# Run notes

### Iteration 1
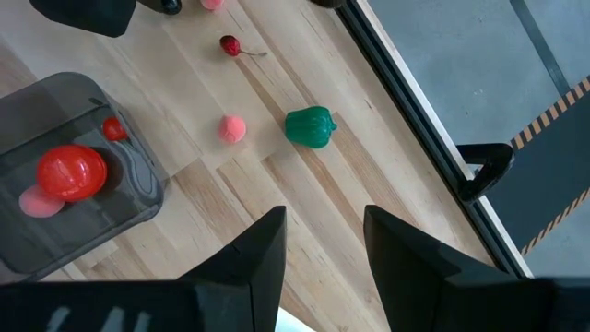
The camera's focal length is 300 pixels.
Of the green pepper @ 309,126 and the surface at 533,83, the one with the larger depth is the surface at 533,83.
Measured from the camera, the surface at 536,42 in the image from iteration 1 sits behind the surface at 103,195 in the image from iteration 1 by 118.1 centimeters.
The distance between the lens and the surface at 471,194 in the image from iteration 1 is 38.0 centimeters.

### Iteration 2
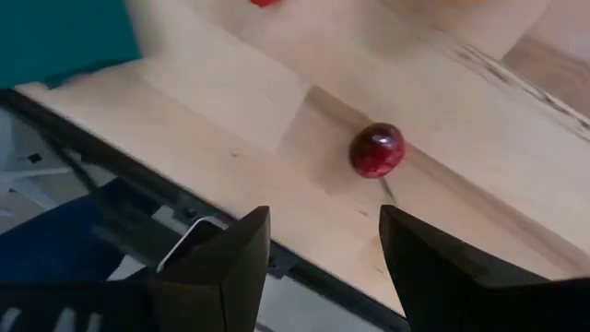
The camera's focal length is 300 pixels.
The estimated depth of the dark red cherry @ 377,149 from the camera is 11.8 centimeters.
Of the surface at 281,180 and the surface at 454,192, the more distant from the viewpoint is the surface at 281,180.
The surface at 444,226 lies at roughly 14.5 centimeters from the camera.

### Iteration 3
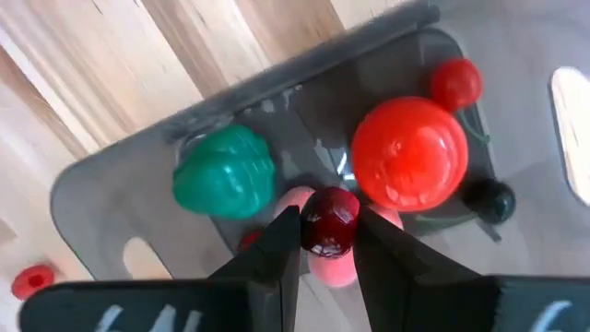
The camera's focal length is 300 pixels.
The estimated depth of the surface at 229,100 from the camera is 17.3 centimeters.
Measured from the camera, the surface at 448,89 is 14.5 centimeters away.
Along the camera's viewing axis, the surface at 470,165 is 17.4 centimeters out.
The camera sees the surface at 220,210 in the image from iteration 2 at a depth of 17.6 centimeters.
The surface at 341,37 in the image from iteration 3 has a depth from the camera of 15.8 centimeters.

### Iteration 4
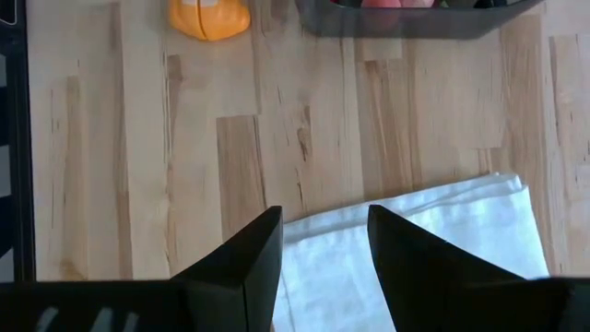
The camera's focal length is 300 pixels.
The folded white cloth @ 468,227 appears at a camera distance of 25.5 centimeters.
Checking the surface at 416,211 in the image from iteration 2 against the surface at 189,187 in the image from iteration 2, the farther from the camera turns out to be the surface at 189,187 in the image from iteration 2.
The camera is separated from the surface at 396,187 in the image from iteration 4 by 27.0 centimeters.
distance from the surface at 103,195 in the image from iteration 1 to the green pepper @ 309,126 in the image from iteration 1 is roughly 23.4 centimeters
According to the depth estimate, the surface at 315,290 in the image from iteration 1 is 37.1 centimeters from the camera.
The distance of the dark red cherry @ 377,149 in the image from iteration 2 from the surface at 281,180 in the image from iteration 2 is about 5.7 centimeters.
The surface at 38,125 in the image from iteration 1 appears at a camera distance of 29.4 centimeters.
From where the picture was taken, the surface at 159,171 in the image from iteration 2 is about 17.4 centimeters away.
